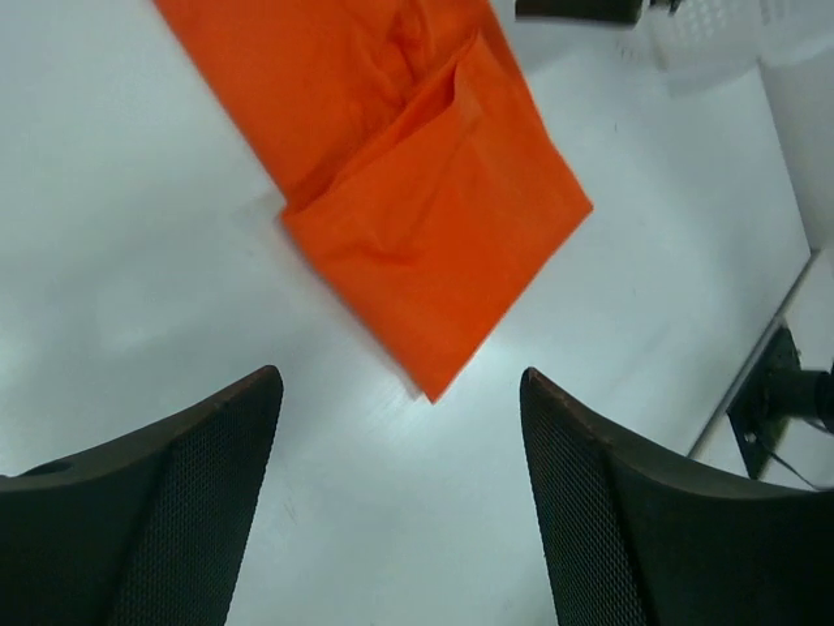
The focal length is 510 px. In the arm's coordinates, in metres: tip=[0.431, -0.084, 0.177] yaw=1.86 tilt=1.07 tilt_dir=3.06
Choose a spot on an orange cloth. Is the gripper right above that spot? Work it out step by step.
Orange cloth: pixel (386, 111)
Where the gripper would land: (244, 359)
Error right in the picture ≈ 0.083 m
Error up in the picture ≈ 0.163 m
Picture right, in the arm's axes = (cos(yaw), sin(yaw)) = (cos(1.86), sin(1.86)) = (-0.285, 0.958)
Picture up, in the arm's axes = (-sin(yaw), cos(yaw)) = (-0.958, -0.285)
Move = error right × picture right + error up × picture up = 0.083 × (-0.285, 0.958) + 0.163 × (-0.958, -0.285) = (-0.180, 0.033) m
Goal = tip + move = (0.431, -0.084) + (-0.180, 0.033) = (0.251, -0.051) m
Length of the move = √((-0.180)² + 0.033²) = 0.183 m
Lined up (within 0.02 m)? 0.183 ≥ 0.02, so no
